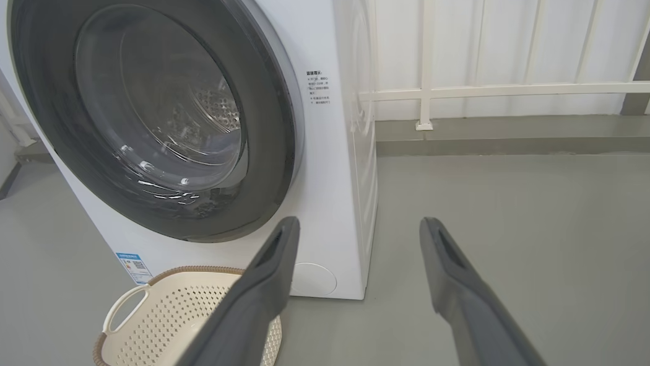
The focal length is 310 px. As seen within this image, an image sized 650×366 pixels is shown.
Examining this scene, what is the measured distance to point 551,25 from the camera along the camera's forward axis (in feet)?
3.167

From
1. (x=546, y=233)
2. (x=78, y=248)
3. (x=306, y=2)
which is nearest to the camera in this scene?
(x=306, y=2)

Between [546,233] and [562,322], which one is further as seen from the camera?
[546,233]

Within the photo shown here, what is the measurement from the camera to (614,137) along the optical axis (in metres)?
0.999

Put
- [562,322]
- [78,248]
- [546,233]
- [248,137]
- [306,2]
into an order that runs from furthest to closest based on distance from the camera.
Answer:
1. [78,248]
2. [546,233]
3. [562,322]
4. [248,137]
5. [306,2]

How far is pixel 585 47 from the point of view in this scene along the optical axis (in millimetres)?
935

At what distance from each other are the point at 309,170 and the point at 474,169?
0.817 metres

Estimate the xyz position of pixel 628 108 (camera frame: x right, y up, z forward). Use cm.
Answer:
(121.5, 30.0, 109.1)

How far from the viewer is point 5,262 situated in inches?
38.62

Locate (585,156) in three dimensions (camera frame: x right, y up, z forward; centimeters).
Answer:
(96.0, 9.7, 103.8)

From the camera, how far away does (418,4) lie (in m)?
1.023

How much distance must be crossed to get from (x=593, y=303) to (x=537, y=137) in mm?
720

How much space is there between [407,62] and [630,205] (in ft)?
2.744

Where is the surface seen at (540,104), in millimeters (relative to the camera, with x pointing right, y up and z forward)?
(884, 321, 1173)

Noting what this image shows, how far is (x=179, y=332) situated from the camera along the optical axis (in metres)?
0.648

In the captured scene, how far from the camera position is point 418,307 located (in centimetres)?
60.9

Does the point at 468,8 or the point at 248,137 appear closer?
the point at 248,137

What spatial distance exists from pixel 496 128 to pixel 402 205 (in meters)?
0.585

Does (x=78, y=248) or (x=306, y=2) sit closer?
(x=306, y=2)

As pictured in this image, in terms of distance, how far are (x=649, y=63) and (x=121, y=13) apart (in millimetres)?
1535

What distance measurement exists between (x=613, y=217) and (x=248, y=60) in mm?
966

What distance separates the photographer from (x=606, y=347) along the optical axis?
473 mm

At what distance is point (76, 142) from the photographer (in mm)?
529
